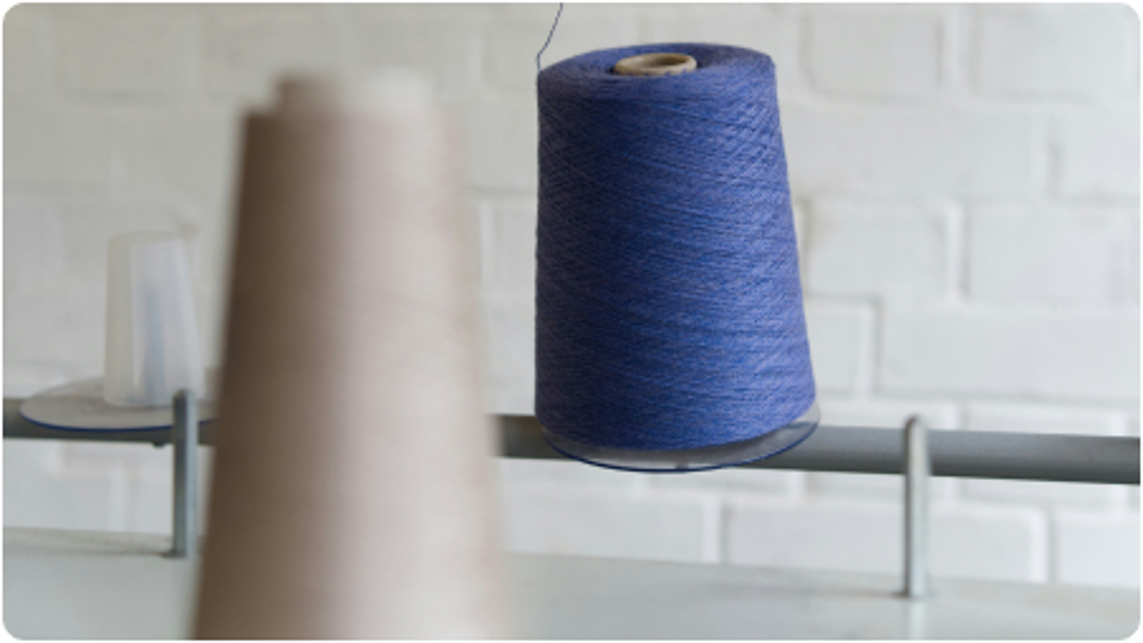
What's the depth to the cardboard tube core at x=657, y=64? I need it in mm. Approximately 733 mm.
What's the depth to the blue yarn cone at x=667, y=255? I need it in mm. Approximately 705 mm.
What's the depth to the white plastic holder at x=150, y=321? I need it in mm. Approximately 784 mm.
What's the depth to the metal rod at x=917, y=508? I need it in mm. Approximately 771 mm.
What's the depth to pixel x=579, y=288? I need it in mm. Approximately 721 mm.
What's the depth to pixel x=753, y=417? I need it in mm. Approximately 739 mm.
